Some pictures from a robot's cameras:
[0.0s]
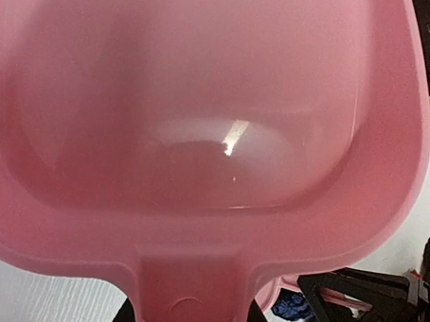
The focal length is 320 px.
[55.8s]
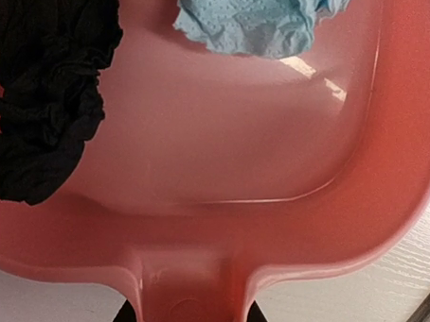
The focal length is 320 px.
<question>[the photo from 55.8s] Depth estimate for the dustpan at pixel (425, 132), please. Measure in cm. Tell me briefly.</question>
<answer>Approximately 7.9 cm.</answer>
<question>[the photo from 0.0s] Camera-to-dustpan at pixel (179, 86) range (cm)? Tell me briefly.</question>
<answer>About 9.7 cm.</answer>
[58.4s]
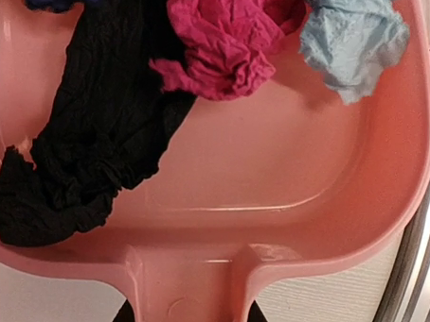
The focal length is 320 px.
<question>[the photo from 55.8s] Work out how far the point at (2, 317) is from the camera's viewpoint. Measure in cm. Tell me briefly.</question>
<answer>Maybe 10.9 cm.</answer>
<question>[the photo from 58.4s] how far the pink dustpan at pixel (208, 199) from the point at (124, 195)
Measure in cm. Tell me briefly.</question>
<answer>Approximately 2.6 cm.</answer>
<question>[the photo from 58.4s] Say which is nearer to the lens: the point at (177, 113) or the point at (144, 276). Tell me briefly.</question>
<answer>Looks like the point at (144, 276).</answer>
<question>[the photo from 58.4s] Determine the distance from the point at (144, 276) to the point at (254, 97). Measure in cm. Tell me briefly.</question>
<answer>6.1 cm or so.</answer>
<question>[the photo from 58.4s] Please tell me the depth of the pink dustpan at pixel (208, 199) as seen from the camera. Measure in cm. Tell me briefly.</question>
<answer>I'd say 10.0 cm.</answer>
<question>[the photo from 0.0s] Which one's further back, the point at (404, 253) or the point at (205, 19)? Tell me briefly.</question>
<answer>That's the point at (404, 253).</answer>
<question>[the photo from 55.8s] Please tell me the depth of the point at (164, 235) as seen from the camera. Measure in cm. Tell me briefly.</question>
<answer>I'd estimate 8.8 cm.</answer>
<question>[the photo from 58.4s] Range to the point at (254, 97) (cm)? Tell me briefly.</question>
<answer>Close to 9.8 cm.</answer>
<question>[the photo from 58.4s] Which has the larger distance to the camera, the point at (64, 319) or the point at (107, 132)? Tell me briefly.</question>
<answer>That would be the point at (64, 319).</answer>
